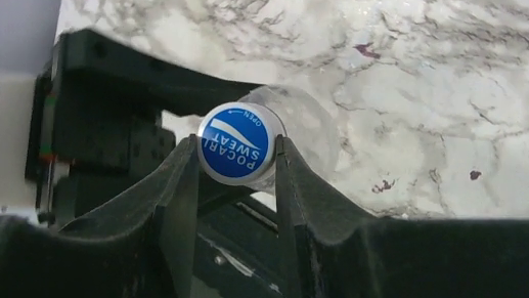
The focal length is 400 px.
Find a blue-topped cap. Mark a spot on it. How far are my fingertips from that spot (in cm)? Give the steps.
Where the fingertips would meet: at (241, 148), depth ≈ 14.9 cm
Blue-topped cap: at (241, 142), depth ≈ 13.8 cm
Ahead = object depth − fingertip depth = 13.8 − 14.9 = -1.1 cm
Right of the fingertips ≈ 0.1 cm
Down from the fingertips ≈ -0.3 cm
Total distance = √(ahead² + right² + down²) = √((-1.1)² + 0.1² + (-0.3)²) = 1.1 cm
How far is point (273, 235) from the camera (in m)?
0.472
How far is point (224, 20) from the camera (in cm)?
48.6
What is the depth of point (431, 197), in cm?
37.1
